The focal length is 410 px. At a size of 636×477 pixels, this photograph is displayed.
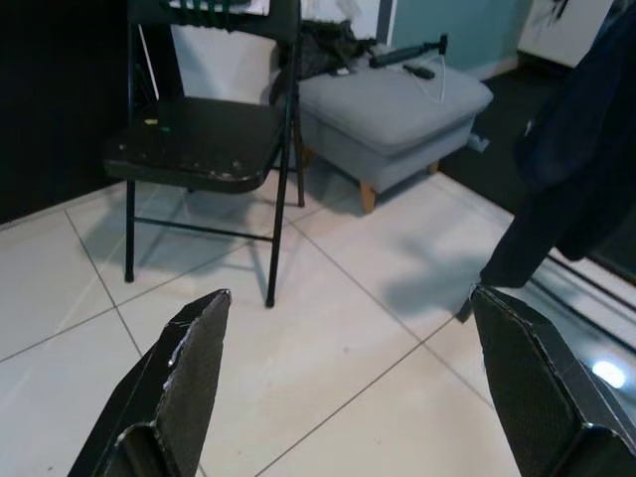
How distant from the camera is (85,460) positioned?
62mm

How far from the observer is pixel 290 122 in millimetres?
880

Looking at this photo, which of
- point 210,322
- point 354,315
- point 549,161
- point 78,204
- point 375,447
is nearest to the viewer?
point 210,322

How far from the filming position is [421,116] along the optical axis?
1.020 m

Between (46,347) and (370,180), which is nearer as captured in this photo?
(46,347)

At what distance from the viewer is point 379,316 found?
0.976 metres

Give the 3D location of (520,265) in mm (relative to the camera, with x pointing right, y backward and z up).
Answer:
(413, -820, -61)

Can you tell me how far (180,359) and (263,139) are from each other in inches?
32.45

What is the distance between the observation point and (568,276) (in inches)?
42.36

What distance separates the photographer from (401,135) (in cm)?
97.9

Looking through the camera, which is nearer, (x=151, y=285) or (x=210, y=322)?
(x=210, y=322)

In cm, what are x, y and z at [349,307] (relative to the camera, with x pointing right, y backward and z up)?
(7.2, -98.8, -17.6)

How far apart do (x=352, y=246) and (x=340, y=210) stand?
0.153 m

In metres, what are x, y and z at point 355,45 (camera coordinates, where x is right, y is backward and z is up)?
(0.103, -1.158, 0.555)

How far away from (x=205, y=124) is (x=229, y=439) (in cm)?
66.2

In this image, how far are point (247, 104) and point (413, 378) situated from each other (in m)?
0.752

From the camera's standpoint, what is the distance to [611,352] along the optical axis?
0.927m

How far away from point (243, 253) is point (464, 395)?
0.636 metres

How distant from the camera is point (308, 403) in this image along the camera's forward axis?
2.697ft

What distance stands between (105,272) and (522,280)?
0.984 m

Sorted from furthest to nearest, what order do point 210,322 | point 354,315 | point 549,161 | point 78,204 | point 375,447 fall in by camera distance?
point 78,204 > point 354,315 > point 375,447 > point 549,161 > point 210,322

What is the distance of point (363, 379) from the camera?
2.840 ft

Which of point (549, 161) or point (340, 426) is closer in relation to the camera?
point (549, 161)
